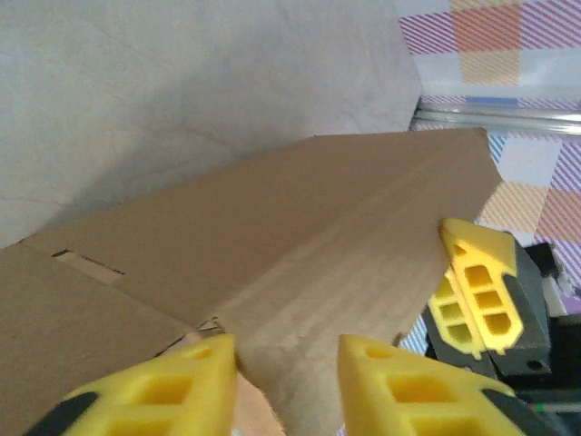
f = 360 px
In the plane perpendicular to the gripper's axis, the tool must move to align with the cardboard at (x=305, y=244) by 0.7 centimeters to the right and 0.7 centimeters up.
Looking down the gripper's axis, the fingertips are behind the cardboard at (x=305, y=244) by 4.5 centimeters.
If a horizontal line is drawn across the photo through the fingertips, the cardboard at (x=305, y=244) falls above it.
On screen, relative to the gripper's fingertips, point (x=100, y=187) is higher.
